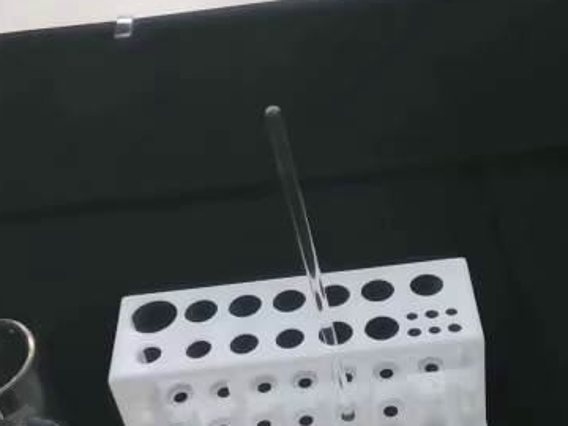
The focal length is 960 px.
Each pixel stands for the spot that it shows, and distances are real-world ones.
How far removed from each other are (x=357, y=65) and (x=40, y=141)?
0.323 metres

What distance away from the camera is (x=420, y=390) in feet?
1.975

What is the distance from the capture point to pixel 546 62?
945 millimetres

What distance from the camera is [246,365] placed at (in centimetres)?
58.3

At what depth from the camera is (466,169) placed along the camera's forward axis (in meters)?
0.834

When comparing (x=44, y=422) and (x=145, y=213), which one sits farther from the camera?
(x=145, y=213)

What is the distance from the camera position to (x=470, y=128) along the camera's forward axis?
2.881 ft

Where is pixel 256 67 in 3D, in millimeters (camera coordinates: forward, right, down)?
(1006, -29, -153)

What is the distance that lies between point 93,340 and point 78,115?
31.5 cm

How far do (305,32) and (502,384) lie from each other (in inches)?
20.56

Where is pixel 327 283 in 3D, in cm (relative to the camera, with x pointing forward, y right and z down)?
(62.2, 2.8, 4.6)

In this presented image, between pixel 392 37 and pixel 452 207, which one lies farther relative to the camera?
pixel 392 37

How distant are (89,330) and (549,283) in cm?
35.1

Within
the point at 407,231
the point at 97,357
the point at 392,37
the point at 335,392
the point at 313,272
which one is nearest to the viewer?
the point at 313,272

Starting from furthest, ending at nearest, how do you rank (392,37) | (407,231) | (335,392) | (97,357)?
1. (392,37)
2. (407,231)
3. (97,357)
4. (335,392)

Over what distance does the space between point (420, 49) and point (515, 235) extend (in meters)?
0.300

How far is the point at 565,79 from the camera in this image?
36.14 inches

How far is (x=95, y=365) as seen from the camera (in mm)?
718

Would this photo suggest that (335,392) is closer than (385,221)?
Yes

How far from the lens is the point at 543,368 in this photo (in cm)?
65.8

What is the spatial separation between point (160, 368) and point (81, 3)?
2253mm

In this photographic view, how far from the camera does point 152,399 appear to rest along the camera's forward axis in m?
0.602

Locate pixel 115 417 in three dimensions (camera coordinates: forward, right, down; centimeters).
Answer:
(67.9, -11.6, 14.2)
